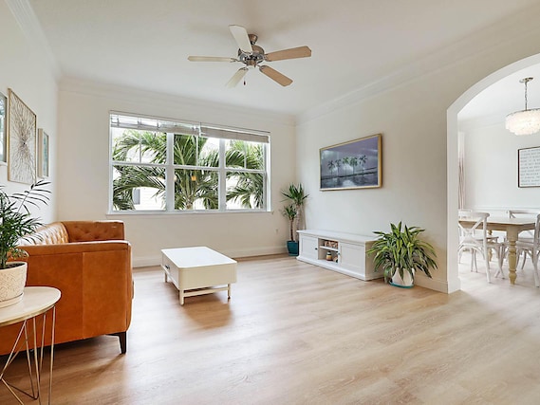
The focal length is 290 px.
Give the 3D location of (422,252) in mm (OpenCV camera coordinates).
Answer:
(1836, 607, 3562)

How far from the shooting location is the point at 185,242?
16.1ft

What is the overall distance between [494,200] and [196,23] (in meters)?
6.12

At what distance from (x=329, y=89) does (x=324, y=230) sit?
238 cm

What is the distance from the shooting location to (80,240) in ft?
11.0

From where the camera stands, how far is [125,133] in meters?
4.57

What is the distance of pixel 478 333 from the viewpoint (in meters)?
2.36

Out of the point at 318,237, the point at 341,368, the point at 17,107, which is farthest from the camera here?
the point at 318,237

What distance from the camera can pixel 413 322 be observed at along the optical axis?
8.39 feet

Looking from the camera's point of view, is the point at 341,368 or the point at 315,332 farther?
the point at 315,332

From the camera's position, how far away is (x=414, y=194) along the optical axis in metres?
3.74

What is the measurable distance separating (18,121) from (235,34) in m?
1.94

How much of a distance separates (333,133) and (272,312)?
340cm

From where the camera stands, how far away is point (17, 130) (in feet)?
7.43

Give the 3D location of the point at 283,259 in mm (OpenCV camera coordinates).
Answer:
(231, 1021, 5186)

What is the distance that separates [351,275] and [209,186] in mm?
2876

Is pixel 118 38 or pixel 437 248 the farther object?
pixel 437 248

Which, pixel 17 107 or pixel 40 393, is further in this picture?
pixel 17 107

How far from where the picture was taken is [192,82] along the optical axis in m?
4.14

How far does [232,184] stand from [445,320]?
3.94m

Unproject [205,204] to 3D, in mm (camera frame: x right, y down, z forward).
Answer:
(-1183, 35, 5216)

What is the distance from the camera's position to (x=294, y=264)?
4.81 m

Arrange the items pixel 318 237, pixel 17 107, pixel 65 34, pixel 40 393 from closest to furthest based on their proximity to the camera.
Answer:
pixel 40 393 → pixel 17 107 → pixel 65 34 → pixel 318 237
